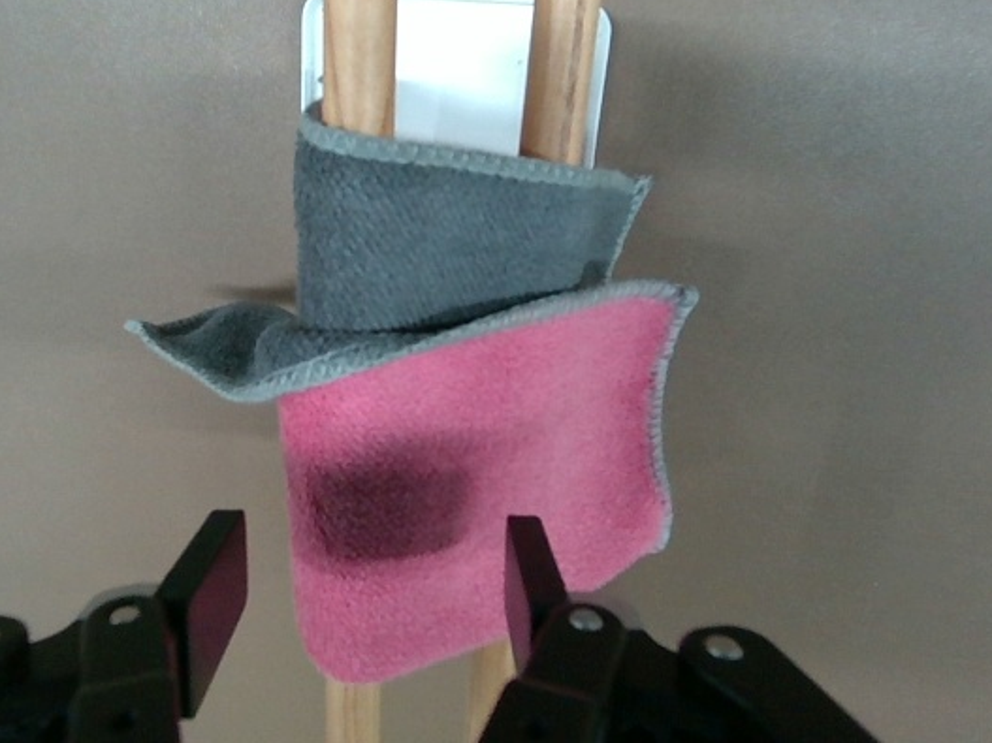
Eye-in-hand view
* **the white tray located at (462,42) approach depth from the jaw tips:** 102 mm
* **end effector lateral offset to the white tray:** Right by 25 mm
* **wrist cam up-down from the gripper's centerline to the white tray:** Up by 143 mm
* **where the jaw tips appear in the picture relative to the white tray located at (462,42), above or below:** Below
